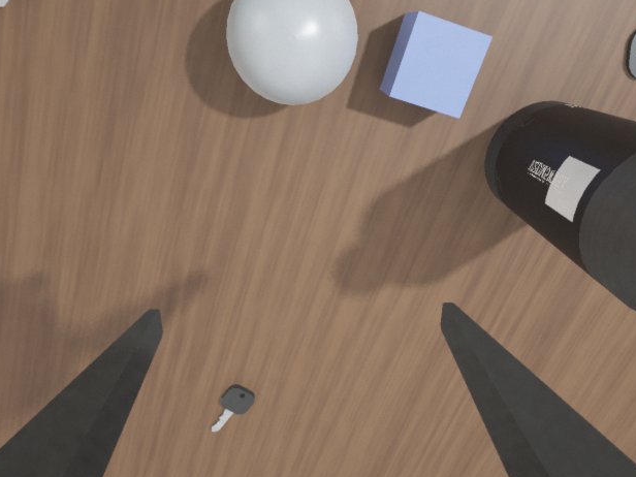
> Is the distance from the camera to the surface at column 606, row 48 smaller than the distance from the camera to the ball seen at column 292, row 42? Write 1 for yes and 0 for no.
0
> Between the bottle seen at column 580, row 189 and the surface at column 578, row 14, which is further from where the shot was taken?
the surface at column 578, row 14
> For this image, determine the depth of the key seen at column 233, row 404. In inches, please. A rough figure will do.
about 13 inches
